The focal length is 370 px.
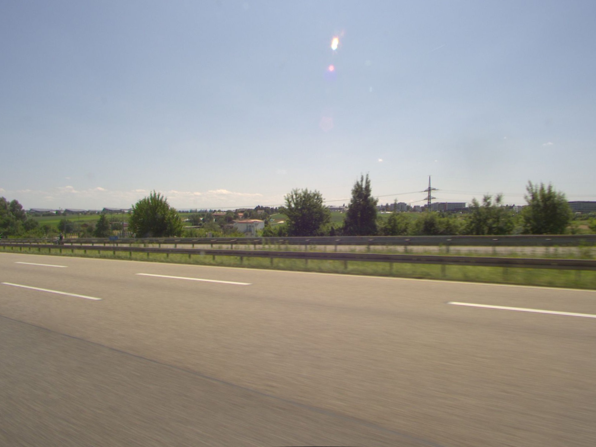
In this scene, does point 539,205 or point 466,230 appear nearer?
point 539,205

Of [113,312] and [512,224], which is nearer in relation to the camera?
[113,312]

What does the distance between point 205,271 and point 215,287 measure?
16.6 feet

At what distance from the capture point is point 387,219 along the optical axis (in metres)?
34.6

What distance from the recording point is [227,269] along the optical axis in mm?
16493

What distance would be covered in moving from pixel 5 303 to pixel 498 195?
3125 cm

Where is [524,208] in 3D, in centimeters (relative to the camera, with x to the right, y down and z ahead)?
(1801, -117, 2827)

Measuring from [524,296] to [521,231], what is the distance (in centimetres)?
2202

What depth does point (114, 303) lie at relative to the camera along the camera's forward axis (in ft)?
27.5

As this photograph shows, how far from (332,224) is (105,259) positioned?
2070cm

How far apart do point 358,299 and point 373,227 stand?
27.1 meters

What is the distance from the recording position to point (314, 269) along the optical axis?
15261 millimetres

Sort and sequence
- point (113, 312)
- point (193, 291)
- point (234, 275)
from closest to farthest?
point (113, 312)
point (193, 291)
point (234, 275)

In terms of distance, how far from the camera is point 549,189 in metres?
27.3

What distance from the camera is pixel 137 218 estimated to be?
58.0 m

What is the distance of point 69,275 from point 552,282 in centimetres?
1677

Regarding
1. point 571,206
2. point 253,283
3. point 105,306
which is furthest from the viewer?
point 571,206

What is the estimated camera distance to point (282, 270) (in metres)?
15.9

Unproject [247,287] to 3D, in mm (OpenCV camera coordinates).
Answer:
(-1448, 1796, 10648)

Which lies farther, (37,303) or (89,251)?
(89,251)

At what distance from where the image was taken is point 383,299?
8556 millimetres

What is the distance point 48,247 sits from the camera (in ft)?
112

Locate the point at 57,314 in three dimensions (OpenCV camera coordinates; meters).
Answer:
(-4.57, 1.67, 7.17)
